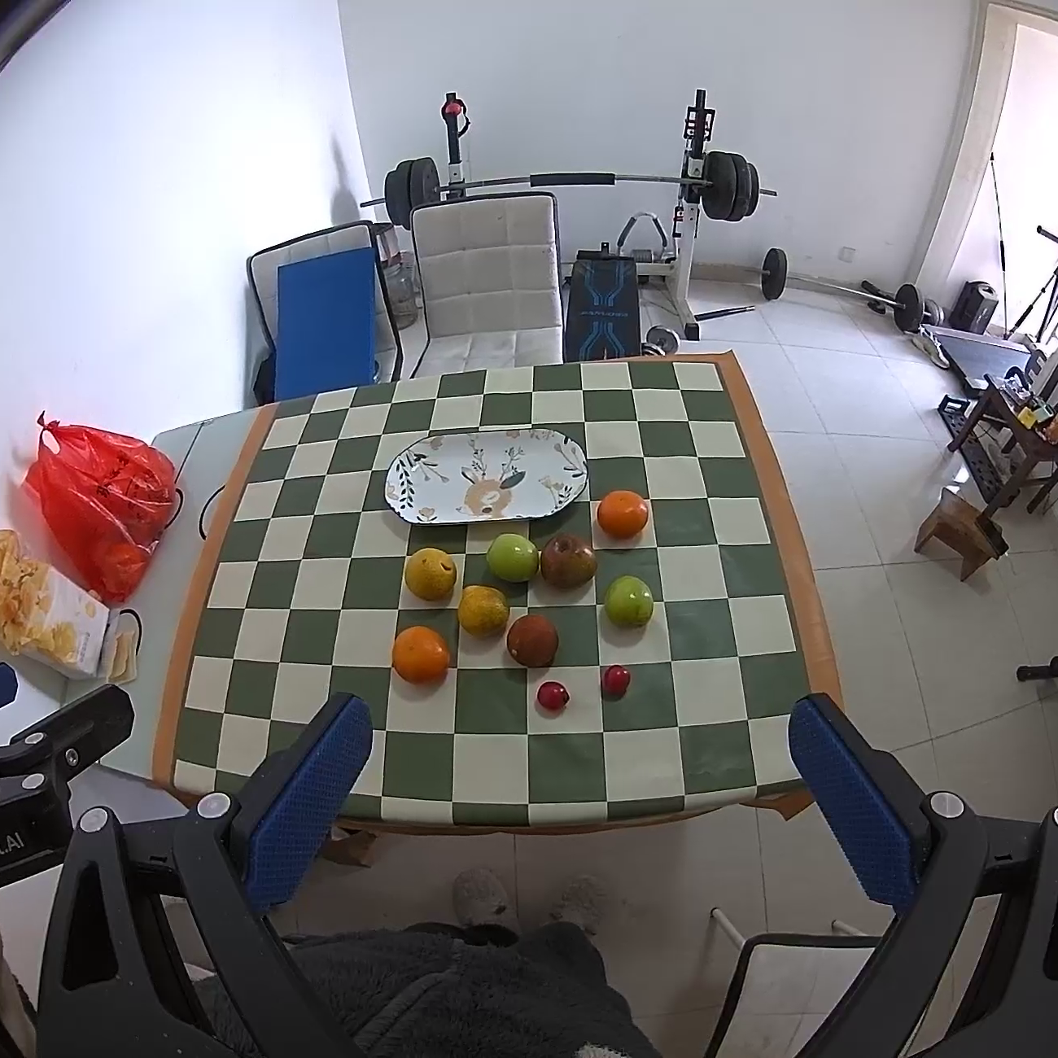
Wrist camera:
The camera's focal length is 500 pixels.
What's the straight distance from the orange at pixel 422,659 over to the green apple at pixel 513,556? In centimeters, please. 15.2 cm or so.
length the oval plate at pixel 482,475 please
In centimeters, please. It's about 27.4 cm long.
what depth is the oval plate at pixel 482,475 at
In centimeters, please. I'd say 66.9 cm.
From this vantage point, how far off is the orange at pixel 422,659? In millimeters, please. I'd say 501 mm.
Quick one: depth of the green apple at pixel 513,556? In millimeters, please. Somewhere near 558 mm.
